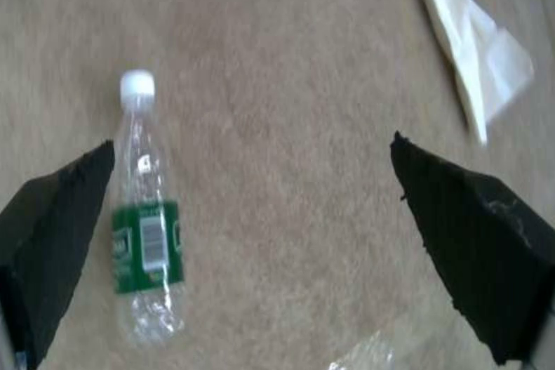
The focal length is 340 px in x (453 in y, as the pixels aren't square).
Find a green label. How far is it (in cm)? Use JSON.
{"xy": [146, 229], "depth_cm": 27.6}
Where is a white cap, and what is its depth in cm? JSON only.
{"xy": [136, 82], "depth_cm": 31.0}
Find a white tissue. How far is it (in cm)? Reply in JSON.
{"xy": [494, 67], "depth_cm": 60.1}
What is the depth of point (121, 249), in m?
0.278
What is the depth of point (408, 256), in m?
0.499
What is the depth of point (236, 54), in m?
0.409
